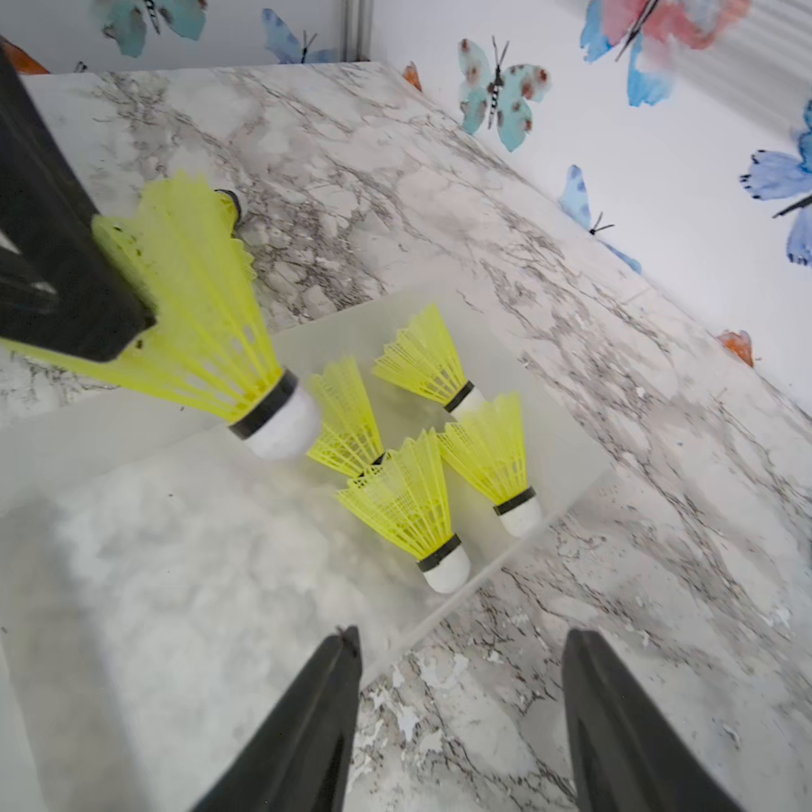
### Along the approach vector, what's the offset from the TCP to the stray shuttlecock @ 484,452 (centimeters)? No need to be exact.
16 centimeters

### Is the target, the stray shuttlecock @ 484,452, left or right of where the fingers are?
Right

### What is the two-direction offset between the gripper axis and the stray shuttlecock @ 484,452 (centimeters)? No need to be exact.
Right: 2 centimeters, down: 5 centimeters

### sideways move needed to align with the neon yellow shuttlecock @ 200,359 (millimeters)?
Left: 61 millimeters

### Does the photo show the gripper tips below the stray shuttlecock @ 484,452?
Yes

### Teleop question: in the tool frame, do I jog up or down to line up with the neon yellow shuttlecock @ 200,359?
Up

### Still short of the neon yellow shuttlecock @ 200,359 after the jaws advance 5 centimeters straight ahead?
No

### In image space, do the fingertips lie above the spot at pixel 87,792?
Yes

